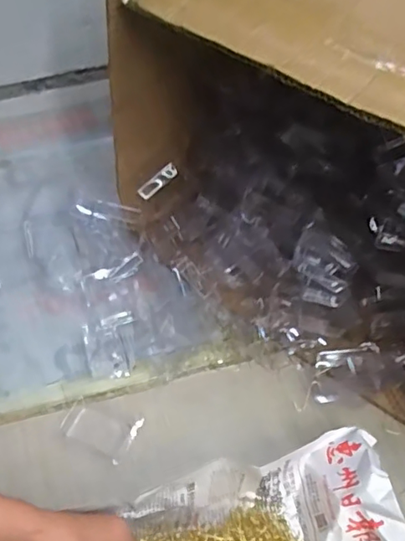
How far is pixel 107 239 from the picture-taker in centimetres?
80.2

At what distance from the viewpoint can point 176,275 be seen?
0.770 metres

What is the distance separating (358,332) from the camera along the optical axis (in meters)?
0.722

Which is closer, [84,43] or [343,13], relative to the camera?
[343,13]

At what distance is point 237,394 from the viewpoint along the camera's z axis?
676 mm

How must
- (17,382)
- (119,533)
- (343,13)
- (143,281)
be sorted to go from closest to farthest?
(119,533) → (343,13) → (17,382) → (143,281)

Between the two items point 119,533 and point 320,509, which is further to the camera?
point 320,509

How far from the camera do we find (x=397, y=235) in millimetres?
680

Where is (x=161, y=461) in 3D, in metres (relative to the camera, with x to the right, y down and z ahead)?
(-0.048, 0.222, 0.594)

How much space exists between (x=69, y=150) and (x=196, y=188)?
12.16 inches

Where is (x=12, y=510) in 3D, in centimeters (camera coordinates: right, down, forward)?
(-14.8, 18.6, 38.4)

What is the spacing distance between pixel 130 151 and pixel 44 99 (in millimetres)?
233

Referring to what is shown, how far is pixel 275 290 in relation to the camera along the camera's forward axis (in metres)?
0.705

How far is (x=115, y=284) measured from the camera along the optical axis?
75.5cm

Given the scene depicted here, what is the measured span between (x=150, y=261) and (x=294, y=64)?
0.331 metres

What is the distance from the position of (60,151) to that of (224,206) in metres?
0.349

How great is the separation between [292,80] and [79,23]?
0.453 meters

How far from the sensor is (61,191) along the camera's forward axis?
2.761ft

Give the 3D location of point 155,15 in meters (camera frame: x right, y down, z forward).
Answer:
(-0.048, -0.230, 0.569)

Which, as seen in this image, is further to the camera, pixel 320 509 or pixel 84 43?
pixel 84 43

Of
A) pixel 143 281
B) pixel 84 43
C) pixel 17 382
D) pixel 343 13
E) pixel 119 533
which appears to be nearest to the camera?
pixel 119 533

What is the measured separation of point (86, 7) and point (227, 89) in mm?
268

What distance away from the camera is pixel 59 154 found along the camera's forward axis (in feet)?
3.130
